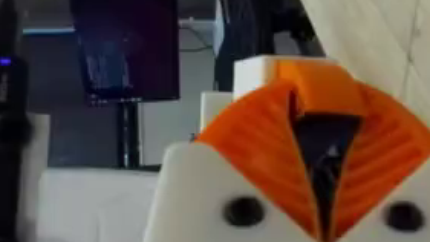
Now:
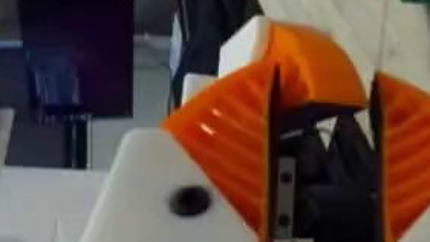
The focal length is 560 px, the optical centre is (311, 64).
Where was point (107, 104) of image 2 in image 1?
[155, 90]
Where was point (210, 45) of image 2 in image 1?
[248, 28]
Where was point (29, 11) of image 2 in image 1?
out of view
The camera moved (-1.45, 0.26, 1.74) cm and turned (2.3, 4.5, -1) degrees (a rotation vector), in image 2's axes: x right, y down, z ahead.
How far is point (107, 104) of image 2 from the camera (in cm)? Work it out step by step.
In image 1: (155, 90)
Lens distortion: small
Without the rotation = (155, 90) rotated by (-2.3, -4.5, 1) degrees = (105, 110)
Shift in y = 110 - 104 = 6 px, too small to triangulate
Estimated depth ~ 199.6 cm
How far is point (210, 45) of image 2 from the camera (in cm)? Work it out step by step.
In image 1: (248, 28)
Lens distortion: small
Without the rotation = (248, 28) rotated by (-2.3, -4.5, 1) degrees = (204, 49)
Shift in x = 204 - 210 = -6 px, too small to triangulate
Estimated depth ~ 92.9 cm
